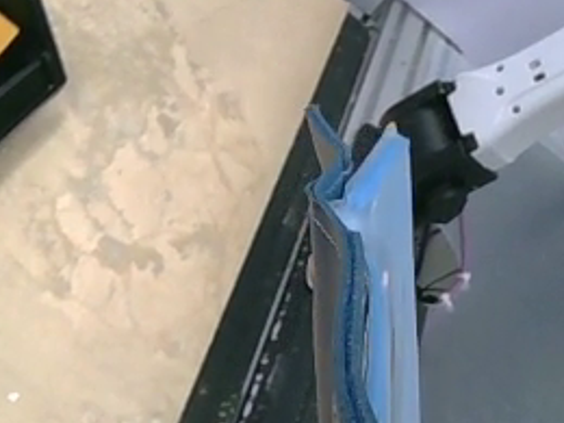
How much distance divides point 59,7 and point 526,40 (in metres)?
0.474

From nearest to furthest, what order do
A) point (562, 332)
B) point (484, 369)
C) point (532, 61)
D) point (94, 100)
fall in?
1. point (532, 61)
2. point (94, 100)
3. point (484, 369)
4. point (562, 332)

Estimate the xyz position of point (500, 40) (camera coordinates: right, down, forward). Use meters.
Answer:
(0.235, -0.184, 0.913)

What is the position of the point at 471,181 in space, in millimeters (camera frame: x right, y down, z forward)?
(141, -23, 624)

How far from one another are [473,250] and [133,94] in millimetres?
333

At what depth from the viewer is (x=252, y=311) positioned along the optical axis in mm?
635

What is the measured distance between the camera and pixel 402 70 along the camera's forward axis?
34.39 inches

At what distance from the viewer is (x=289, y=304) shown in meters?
0.654

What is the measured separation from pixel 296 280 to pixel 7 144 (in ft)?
0.731

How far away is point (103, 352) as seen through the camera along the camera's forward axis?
559mm

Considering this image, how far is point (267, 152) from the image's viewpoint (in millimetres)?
724

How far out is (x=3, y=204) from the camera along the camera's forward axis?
577 mm

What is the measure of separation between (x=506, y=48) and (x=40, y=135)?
51.7 centimetres

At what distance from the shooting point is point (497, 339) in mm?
745

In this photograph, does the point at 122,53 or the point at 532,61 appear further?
the point at 122,53

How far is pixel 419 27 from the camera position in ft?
3.024

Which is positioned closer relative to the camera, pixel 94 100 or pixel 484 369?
pixel 94 100

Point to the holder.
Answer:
[374,276]
